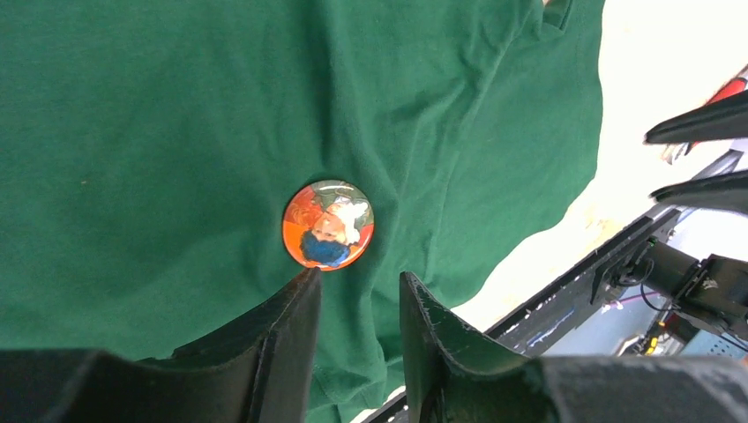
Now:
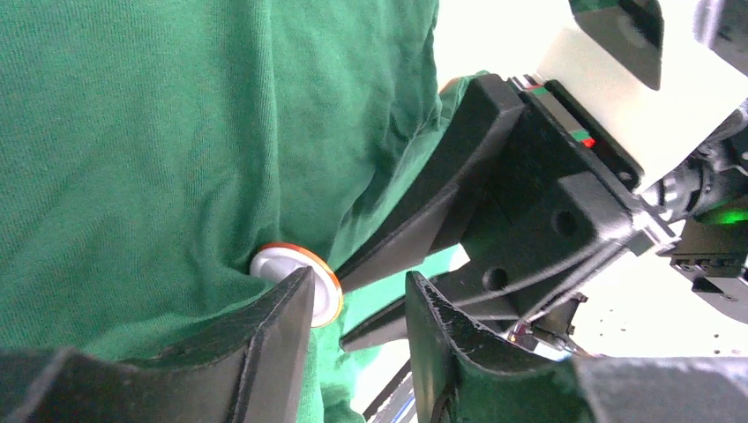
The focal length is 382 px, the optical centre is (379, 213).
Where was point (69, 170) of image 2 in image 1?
[159, 55]
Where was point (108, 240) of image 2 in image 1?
[194, 122]
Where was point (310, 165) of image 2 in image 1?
[385, 72]
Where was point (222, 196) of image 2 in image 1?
[293, 95]
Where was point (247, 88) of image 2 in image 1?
out of view
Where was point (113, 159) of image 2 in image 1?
[193, 49]
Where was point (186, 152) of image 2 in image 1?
[256, 47]
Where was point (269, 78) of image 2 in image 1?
out of view
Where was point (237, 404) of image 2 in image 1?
on the gripper
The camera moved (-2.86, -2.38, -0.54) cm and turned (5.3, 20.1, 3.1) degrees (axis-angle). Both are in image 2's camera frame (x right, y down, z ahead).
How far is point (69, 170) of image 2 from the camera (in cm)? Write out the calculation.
In image 1: (159, 55)
Lens distortion: small
Without the rotation = (159, 55) rotated by (-5.3, -20.1, -3.1) degrees = (-72, 69)
Parallax in x = -72 − 69 = -141 px
Pixels from centre = -72 − 379 = -451 px
Depth = (focal length × move right − pixels from centre × move ahead) ÷ parallax = (382 × (-2.86) − (-451) × (-0.54)) ÷ (-141) = (-1092.52 − 243.54) ÷ (-141) = -1336.06 ÷ (-141) = 9.5 cm
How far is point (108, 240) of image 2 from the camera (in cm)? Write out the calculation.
In image 1: (194, 122)
Lens distortion: small
Without the rotation = (194, 122) rotated by (-5.3, -20.1, -3.1) degrees = (-15, 155)
Parallax in x = -15 − 108 = -123 px
Pixels from centre = -15 − 379 = -394 px
Depth = (focal length × move right − pixels from centre × move ahead) ÷ parallax = (382 × (-2.86) − (-394) × (-0.54)) ÷ (-123) = (-1092.52 − 212.76) ÷ (-123) = -1305.28 ÷ (-123) = 10.6 cm
